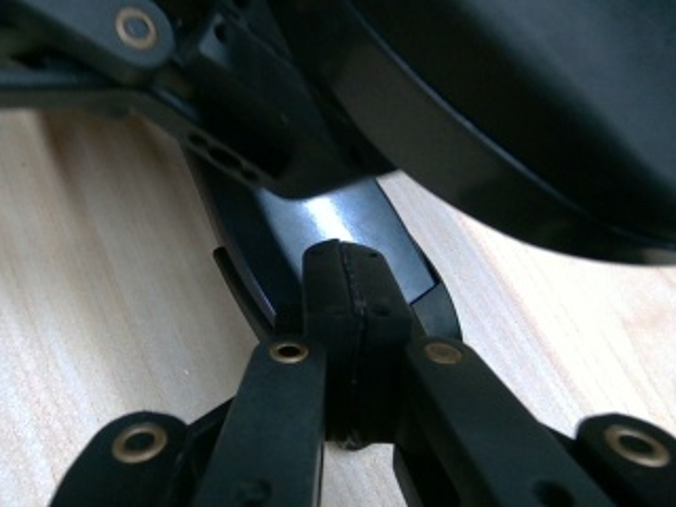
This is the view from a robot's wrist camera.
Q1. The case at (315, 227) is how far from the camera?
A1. Estimated at 12.2 cm.

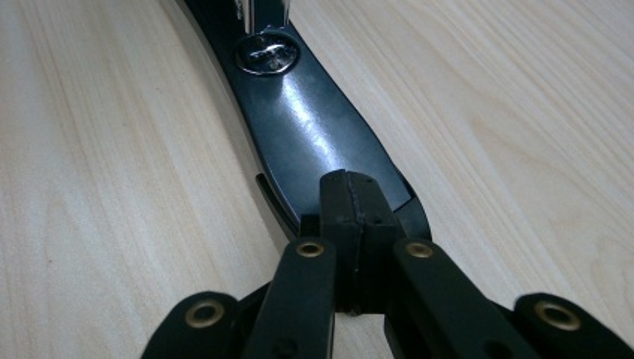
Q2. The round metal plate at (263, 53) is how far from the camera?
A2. Estimated at 13.6 cm.

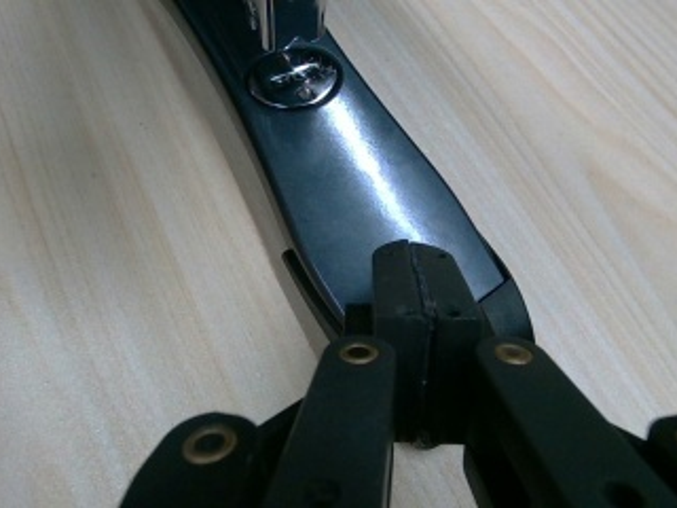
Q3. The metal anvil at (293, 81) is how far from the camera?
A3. Estimated at 14.0 cm.

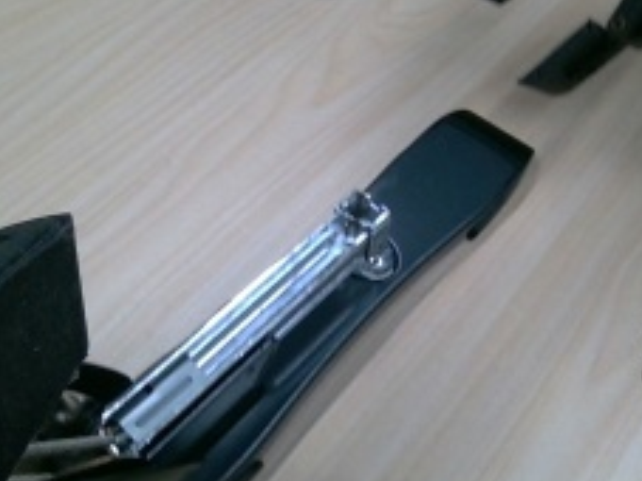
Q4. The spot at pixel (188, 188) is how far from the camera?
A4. Estimated at 28.5 cm.

